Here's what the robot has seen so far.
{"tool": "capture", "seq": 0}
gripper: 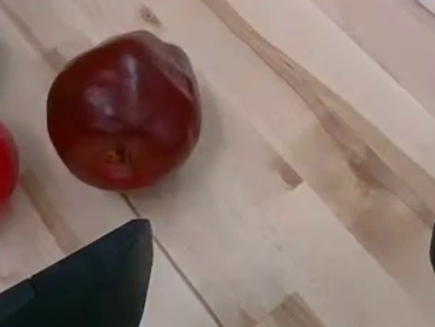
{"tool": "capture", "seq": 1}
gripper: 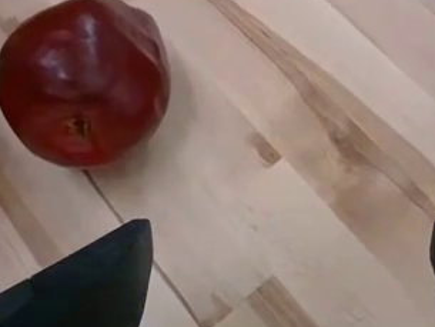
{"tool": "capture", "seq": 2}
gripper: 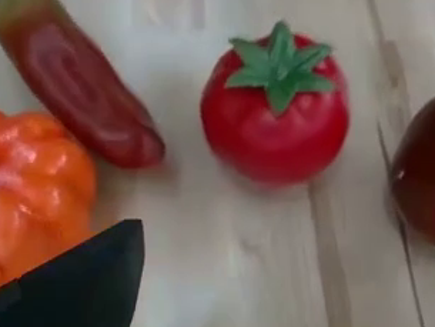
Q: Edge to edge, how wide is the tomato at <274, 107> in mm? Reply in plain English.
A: The width across the tomato at <274, 107> works out to 63 millimeters.
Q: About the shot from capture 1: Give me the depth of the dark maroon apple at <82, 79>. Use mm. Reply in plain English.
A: The dark maroon apple at <82, 79> sits 189 millimeters from the camera.
